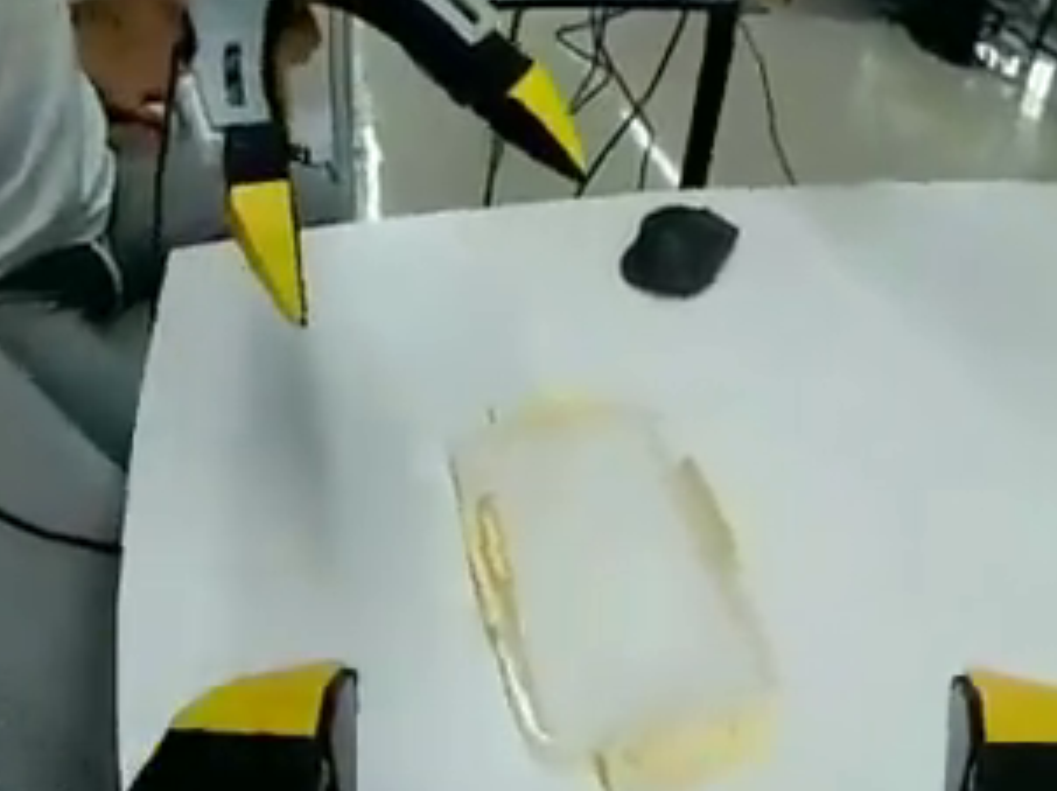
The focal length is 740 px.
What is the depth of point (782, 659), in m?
0.29
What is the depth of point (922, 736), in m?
0.26
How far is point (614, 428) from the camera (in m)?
0.38
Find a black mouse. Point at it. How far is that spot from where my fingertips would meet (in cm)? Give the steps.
Where the fingertips would meet: pixel (701, 615), depth ~ 12.8 cm
Black mouse: pixel (680, 250), depth ~ 48.7 cm
Forward = object depth - fingertip depth = 48.7 - 12.8 = 35.9 cm
Right of the fingertips ~ 1.5 cm
Down from the fingertips ~ -9.8 cm
Distance = sqrt(forward**2 + right**2 + down**2) = sqrt(35.9**2 + 1.5**2 + (-9.8)**2) = 37.2 cm
